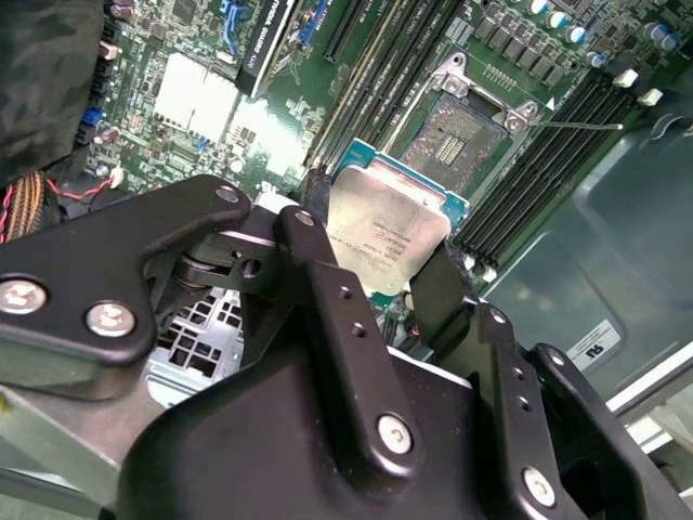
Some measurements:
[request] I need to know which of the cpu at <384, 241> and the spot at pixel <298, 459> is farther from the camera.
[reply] the cpu at <384, 241>
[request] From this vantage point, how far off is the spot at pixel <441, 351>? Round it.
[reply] about 13 centimeters
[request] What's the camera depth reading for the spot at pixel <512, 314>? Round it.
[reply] about 30 centimeters
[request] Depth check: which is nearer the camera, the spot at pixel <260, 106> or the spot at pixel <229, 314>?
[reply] the spot at pixel <260, 106>
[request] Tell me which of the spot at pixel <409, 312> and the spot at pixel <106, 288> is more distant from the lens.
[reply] the spot at pixel <409, 312>
